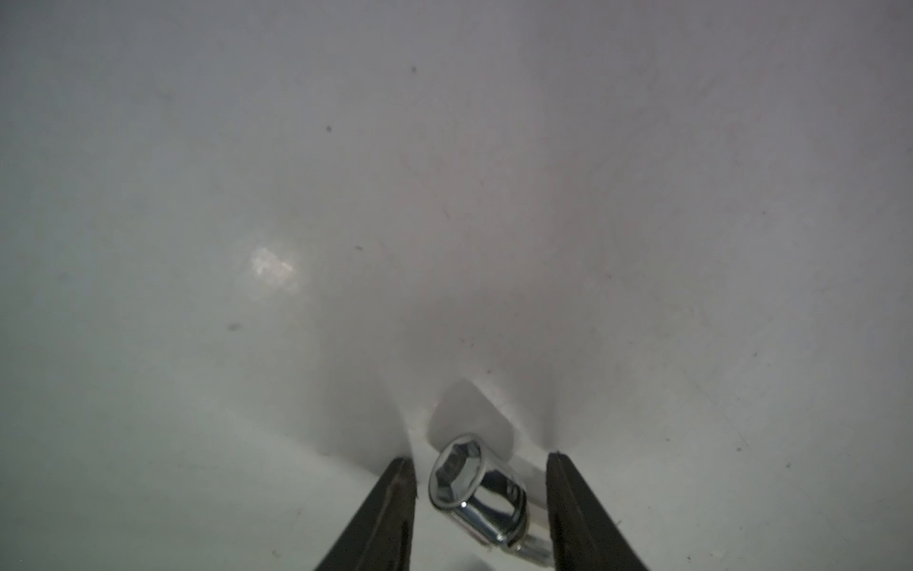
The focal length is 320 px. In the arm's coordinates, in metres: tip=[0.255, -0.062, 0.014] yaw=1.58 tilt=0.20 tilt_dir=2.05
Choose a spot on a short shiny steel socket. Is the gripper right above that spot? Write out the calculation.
Short shiny steel socket: pixel (477, 490)
Spot straight below the gripper: (467, 465)
Error right in the image ≈ 0.001 m
Error up in the image ≈ 0.003 m
Image right, in the arm's axes = (cos(yaw), sin(yaw)) = (cos(1.58), sin(1.58)) = (-0.009, 1.000)
Image up, in the arm's axes = (-sin(yaw), cos(yaw)) = (-1.000, -0.009)
Move = error right × image right + error up × image up = 0.001 × (-0.009, 1.000) + 0.003 × (-1.000, -0.009) = (-0.003, 0.001) m
Target = tip + move = (0.255, -0.062) + (-0.003, 0.001) = (0.252, -0.061) m
Distance to move = √((-0.003)² + 0.001²) = 0.003 m
Lined up (within 0.02 m)? 0.003 < 0.02, so yes
